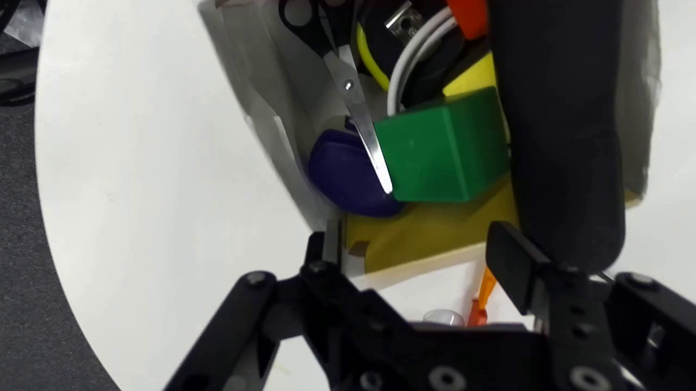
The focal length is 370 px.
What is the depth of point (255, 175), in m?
0.313
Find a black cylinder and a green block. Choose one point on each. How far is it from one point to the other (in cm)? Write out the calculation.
Black cylinder: pixel (563, 136), depth ≈ 16.8 cm
Green block: pixel (427, 155), depth ≈ 19.4 cm
Difference across the image ≈ 5.6 cm
Depth difference = 19.4 - 16.8 = 2.6 cm
Total distance = √(difference across the image² + depth difference²) = √(5.6² + 2.6²) = 6.2 cm
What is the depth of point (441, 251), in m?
0.226
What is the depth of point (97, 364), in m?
1.661
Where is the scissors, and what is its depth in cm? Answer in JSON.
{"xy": [352, 92], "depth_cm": 22.6}
